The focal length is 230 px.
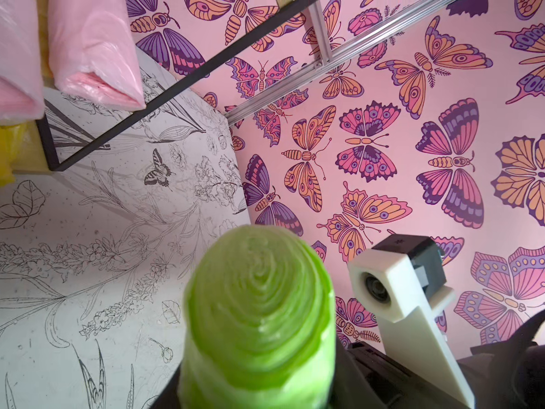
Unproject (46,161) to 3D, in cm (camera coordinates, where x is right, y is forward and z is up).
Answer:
(-28.8, 28.5, 5.1)

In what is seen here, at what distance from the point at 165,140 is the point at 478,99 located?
80.4 centimetres

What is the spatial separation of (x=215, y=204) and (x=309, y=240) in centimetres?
32.4

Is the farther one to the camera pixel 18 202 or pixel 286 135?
pixel 286 135

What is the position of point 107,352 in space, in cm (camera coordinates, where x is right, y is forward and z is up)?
(-21.3, 29.4, -17.9)

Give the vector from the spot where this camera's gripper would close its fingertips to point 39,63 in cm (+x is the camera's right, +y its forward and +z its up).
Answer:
(-12.8, 2.7, 12.2)

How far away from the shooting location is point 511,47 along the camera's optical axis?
0.59 meters

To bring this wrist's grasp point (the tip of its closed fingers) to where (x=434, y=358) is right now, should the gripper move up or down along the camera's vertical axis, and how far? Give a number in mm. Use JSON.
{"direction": "down", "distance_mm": 33}

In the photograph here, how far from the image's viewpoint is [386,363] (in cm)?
16.0

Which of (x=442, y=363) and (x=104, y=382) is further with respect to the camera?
(x=104, y=382)

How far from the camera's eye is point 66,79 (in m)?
0.15

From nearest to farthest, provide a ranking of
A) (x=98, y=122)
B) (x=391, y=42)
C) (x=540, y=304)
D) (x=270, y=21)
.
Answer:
(x=270, y=21), (x=98, y=122), (x=540, y=304), (x=391, y=42)

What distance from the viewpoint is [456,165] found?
617mm

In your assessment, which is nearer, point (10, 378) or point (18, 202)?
point (10, 378)

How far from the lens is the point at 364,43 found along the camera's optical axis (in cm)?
72.8

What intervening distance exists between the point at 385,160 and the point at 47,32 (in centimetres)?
72.4

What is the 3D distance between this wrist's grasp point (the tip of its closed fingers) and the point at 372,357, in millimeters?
116

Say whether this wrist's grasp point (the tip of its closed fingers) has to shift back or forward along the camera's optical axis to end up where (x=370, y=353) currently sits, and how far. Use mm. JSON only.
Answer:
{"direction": "forward", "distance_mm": 78}

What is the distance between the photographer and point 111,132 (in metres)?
0.25

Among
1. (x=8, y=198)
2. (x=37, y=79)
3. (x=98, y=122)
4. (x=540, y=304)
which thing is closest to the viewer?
(x=37, y=79)

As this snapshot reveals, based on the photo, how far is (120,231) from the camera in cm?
35.7

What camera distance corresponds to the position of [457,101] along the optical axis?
0.63 meters

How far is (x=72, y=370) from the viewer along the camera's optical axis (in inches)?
10.16

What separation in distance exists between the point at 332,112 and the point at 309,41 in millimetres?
215

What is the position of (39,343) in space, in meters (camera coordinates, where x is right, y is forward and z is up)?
(-0.247, 0.240, -0.138)

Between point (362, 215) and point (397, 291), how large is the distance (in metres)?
0.61

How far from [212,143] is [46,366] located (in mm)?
581
